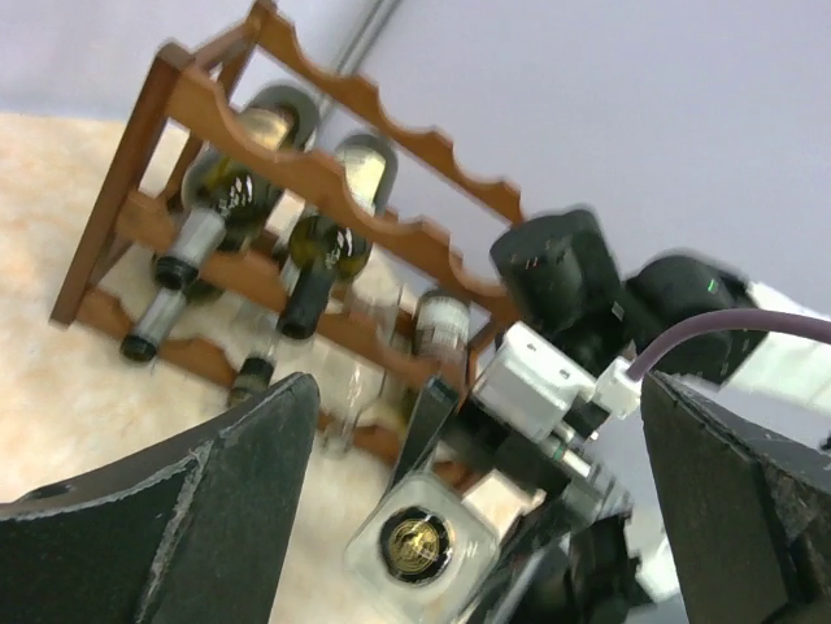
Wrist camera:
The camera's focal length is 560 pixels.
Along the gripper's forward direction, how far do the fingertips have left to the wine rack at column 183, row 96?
Roughly 262 mm
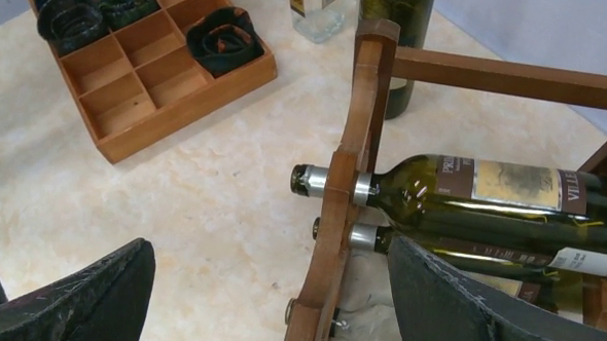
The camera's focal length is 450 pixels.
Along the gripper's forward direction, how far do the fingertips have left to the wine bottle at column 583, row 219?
Roughly 99 mm
